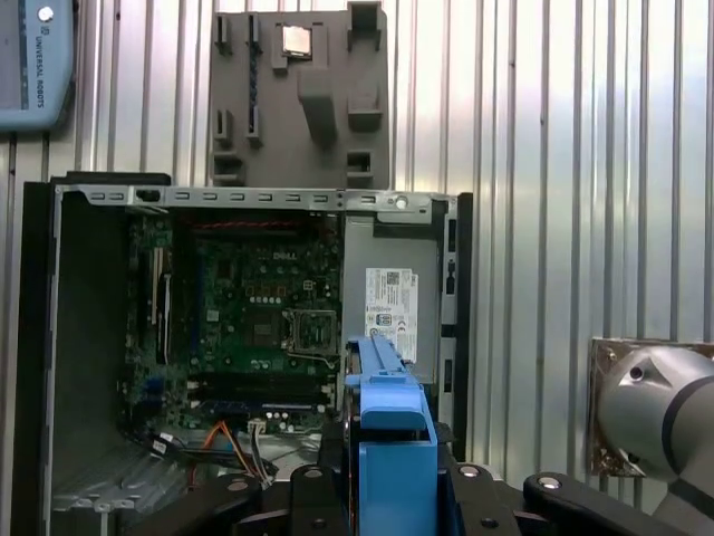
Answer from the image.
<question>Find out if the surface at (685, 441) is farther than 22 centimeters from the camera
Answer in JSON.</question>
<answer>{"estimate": true}</answer>
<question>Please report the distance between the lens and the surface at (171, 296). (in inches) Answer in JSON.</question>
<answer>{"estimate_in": 17.1}</answer>
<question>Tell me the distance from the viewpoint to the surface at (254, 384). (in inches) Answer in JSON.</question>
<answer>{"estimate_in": 19.6}</answer>
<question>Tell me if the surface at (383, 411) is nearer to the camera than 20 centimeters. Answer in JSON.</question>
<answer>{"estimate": true}</answer>
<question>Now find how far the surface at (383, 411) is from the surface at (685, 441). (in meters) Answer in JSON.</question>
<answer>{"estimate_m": 0.423}</answer>
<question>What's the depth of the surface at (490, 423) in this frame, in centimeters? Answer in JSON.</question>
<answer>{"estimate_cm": 52.3}</answer>
